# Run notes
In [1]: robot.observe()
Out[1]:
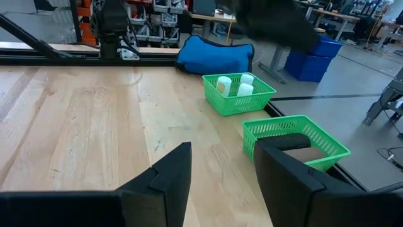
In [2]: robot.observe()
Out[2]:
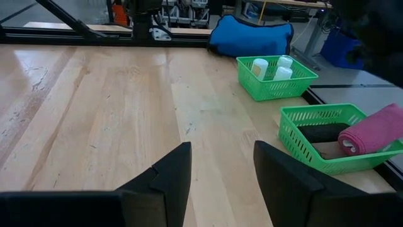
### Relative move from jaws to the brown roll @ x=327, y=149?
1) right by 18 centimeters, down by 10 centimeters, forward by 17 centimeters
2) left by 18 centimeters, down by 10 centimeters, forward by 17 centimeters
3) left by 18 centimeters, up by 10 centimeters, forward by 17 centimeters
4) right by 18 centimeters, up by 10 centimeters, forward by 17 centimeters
1

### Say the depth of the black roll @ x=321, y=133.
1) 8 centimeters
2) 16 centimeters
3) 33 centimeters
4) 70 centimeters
3

